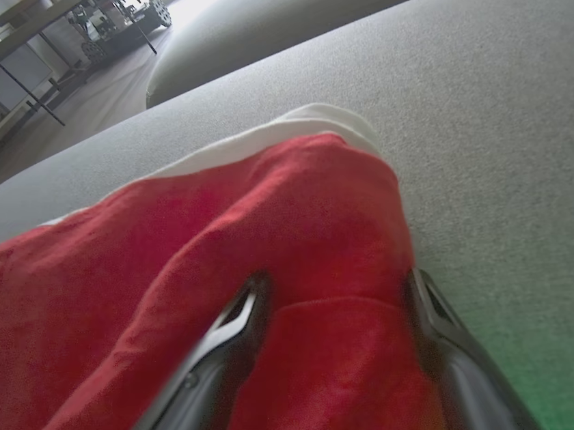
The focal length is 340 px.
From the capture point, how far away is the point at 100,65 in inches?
106.82

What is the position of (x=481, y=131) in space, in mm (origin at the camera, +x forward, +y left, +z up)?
(140, -85, 37)

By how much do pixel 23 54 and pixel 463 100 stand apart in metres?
3.02

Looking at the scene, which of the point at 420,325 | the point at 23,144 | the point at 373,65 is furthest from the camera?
the point at 23,144

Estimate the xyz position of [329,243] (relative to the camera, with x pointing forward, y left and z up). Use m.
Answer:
(0.094, -0.012, -0.008)

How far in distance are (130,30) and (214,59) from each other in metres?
2.47

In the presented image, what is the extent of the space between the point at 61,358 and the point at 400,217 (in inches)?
4.47

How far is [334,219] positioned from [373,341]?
0.03m

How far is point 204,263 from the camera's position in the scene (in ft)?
0.32

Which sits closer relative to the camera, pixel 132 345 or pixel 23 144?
pixel 132 345

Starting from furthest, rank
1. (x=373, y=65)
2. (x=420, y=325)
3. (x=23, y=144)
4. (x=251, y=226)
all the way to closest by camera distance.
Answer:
(x=23, y=144), (x=373, y=65), (x=251, y=226), (x=420, y=325)

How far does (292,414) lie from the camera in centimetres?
8.0

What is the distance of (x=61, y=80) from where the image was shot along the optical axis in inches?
103.82

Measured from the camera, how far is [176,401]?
0.07 m

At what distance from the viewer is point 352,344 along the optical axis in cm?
8.0

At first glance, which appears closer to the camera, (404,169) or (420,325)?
(420,325)

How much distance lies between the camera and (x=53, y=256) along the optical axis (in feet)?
0.40

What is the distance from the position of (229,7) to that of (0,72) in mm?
2328

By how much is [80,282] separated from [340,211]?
3.43 inches

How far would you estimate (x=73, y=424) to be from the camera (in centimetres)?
8.5

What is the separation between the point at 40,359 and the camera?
0.369 feet

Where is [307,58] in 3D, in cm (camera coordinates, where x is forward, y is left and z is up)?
(27.5, -1.7, 12.5)

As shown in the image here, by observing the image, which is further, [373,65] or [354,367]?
[373,65]
